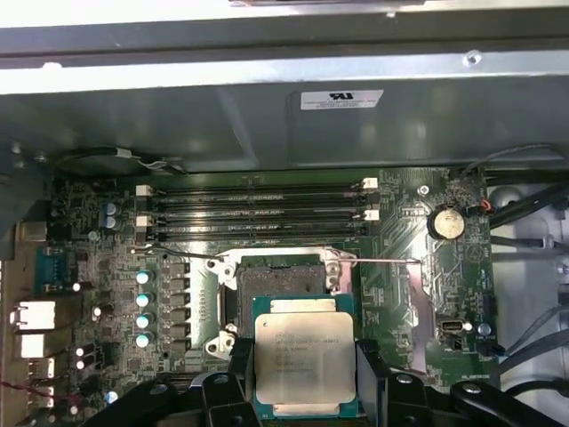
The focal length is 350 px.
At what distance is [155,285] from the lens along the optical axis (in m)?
0.239

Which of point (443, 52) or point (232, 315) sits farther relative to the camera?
point (232, 315)

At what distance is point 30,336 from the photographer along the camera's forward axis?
21.1 cm

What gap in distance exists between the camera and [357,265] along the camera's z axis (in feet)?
0.779

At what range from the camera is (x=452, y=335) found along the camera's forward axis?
0.759ft

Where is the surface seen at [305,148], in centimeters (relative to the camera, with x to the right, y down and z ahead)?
(1.3, -3.9, 19.9)

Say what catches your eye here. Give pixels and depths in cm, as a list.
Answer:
- cpu (304, 364): 15.0 cm

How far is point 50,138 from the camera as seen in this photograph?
165 mm

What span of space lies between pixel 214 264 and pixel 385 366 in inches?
5.62

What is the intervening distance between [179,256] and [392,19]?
0.194m

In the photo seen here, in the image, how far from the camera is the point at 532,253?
250mm

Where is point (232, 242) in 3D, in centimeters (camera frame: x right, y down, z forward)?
(-3.4, 1.7, 24.0)

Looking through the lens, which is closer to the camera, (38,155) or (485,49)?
(485,49)

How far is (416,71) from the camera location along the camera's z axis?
95mm

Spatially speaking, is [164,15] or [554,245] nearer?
[164,15]

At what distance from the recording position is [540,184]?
0.254 meters

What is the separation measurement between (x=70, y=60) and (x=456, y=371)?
10.38 inches

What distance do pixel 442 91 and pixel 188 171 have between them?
6.78 inches
